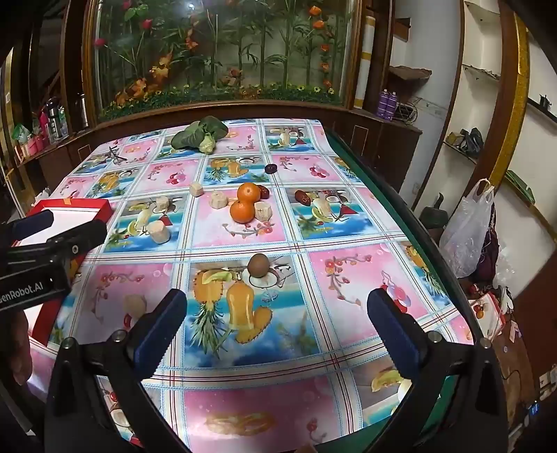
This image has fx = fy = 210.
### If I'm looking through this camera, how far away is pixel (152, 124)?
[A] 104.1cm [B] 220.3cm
[A] 104.1cm

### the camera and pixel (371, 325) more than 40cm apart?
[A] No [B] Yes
[A] No

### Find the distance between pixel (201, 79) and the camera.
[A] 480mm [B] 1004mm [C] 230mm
[B] 1004mm

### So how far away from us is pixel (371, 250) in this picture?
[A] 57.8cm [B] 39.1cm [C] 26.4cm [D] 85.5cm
[C] 26.4cm

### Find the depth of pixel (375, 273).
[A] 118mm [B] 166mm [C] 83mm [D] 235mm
[D] 235mm

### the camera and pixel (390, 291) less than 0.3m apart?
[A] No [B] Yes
[B] Yes

